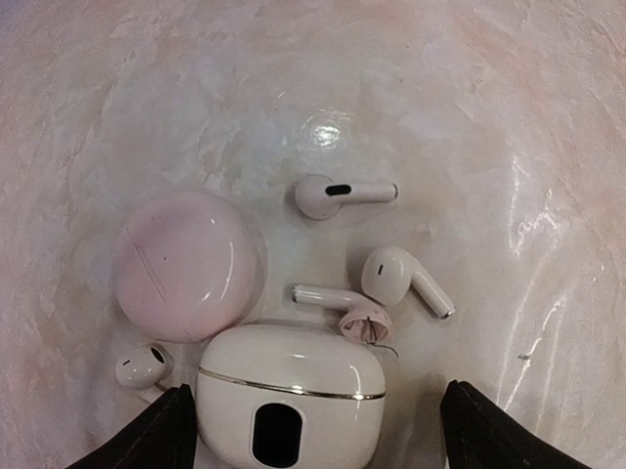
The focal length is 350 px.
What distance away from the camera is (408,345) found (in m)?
0.102

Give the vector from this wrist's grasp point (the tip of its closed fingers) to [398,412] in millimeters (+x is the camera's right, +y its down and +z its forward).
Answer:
(25, 6, 3)

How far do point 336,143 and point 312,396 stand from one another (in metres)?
0.085

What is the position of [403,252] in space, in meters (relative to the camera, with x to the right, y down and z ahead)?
(0.027, 0.005, 0.103)

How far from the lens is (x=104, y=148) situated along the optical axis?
134 mm

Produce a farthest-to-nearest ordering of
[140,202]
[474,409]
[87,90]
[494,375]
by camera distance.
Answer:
[87,90], [140,202], [494,375], [474,409]

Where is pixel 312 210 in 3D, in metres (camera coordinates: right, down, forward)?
(0.000, -0.008, 0.110)

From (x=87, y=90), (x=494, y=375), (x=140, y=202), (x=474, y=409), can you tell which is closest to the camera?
(x=474, y=409)

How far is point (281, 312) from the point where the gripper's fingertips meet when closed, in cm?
3.2

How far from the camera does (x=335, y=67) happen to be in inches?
5.14

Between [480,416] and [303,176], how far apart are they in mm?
94

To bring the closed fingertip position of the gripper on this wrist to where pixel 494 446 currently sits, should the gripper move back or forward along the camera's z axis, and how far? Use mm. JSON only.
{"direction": "back", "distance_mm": 31}

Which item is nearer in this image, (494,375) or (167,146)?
(494,375)

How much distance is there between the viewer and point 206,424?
83 millimetres

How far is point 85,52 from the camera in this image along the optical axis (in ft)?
0.513

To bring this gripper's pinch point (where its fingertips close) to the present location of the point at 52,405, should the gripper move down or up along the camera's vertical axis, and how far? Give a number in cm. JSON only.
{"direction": "down", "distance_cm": 2.4}

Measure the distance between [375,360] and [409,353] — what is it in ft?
0.064

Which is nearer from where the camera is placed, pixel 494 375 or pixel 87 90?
pixel 494 375

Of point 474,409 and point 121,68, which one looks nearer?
point 474,409

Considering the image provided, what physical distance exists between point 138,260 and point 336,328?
0.065 metres

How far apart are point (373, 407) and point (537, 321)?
66mm

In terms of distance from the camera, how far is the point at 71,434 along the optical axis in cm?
10.4

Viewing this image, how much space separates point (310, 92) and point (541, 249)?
0.345 ft

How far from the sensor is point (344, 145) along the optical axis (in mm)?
121

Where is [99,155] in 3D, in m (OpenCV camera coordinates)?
(-0.098, -0.036, 0.134)

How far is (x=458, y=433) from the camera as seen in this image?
0.272 feet

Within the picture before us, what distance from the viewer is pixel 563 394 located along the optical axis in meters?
0.091
